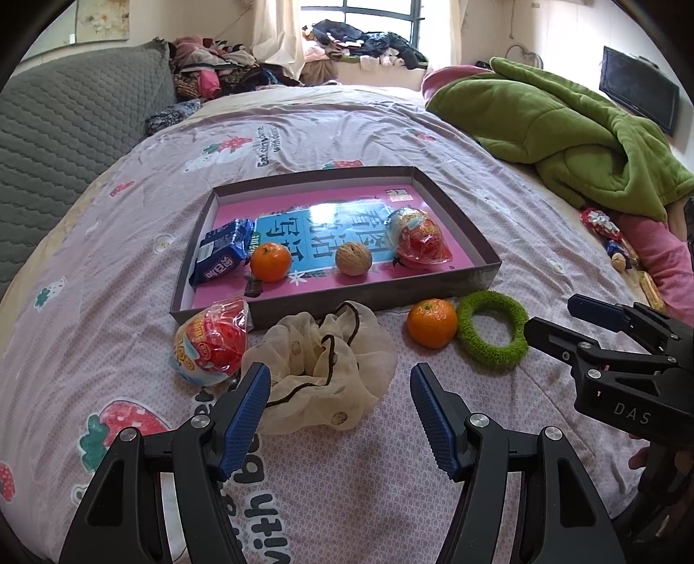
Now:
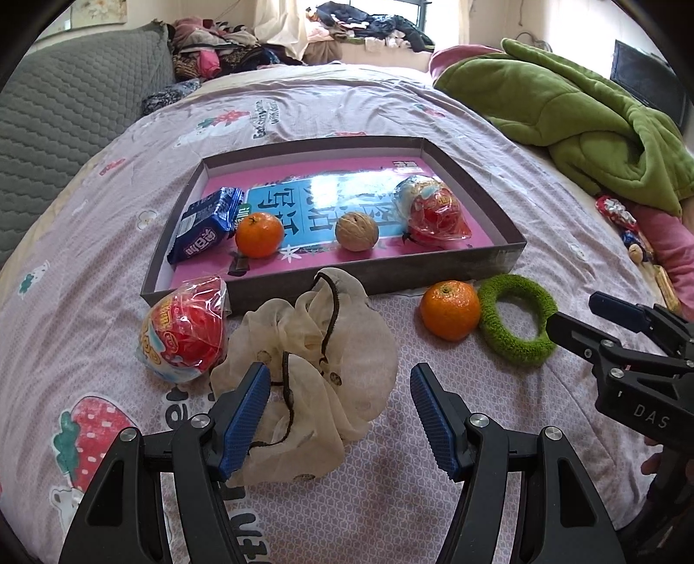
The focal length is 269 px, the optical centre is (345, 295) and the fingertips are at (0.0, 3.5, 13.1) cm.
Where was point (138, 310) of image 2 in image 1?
[163, 326]
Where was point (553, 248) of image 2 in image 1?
[532, 265]
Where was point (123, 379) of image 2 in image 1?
[152, 385]
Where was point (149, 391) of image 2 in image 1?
[178, 395]
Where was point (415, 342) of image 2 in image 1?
[403, 350]
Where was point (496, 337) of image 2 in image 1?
[471, 344]
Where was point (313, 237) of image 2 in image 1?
[316, 263]
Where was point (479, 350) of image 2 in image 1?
[458, 356]
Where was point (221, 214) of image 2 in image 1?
[237, 244]
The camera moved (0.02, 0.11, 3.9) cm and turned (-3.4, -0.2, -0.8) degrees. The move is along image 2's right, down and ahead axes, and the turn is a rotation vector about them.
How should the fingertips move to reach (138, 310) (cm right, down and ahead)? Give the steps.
Match in image 1: (163, 326)
Lens distortion: too large to triangulate
Estimated depth: about 17.5 cm
Right of the camera: about -17.3 cm
Down from the camera: about 1.2 cm
From the fingertips = (right, down, depth) - fingertips = (-17.3, 1.2, 17.5) - (0.0, 3.5, 13.1) = (-17.3, -2.3, 4.4) cm
Would closing now pinch that exact spot? no
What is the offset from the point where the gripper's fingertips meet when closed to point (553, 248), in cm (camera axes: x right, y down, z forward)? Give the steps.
Match in image 1: (532, 265)
Lens distortion: too large to triangulate
Estimated depth: about 22.6 cm
Right of the camera: about 22.9 cm
Down from the camera: about -5.2 cm
From the fingertips = (right, down, depth) - fingertips = (22.9, -5.2, 22.6) - (0.0, 3.5, 13.1) = (22.9, -8.7, 9.5) cm
Would closing now pinch that exact spot? no
